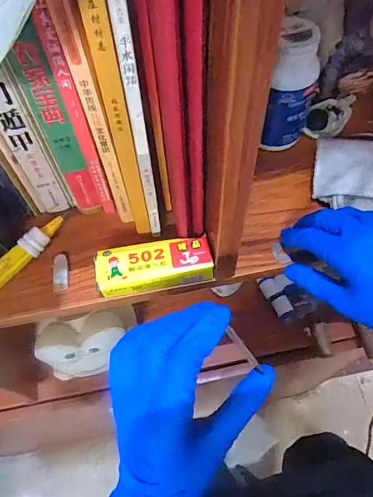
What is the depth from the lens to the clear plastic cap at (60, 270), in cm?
35.4
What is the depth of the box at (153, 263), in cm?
33.9
